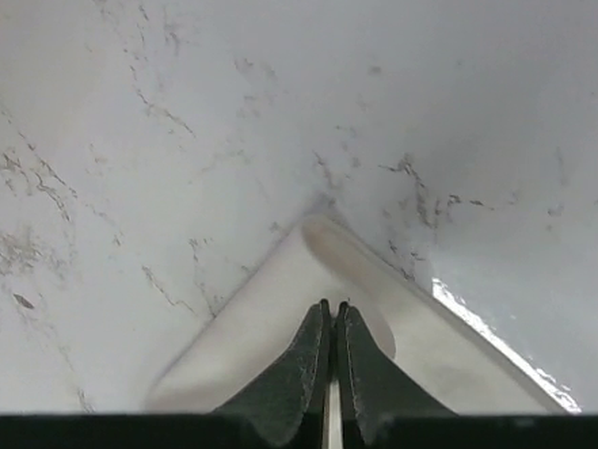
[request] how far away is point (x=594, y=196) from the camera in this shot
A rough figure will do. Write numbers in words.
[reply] Fourteen centimetres.
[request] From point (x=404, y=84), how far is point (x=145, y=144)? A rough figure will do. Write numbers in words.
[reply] Eleven centimetres.
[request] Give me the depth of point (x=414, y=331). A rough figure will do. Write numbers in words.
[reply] Eighteen centimetres.
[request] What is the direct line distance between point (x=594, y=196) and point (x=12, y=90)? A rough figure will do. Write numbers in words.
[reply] Twenty-three centimetres.
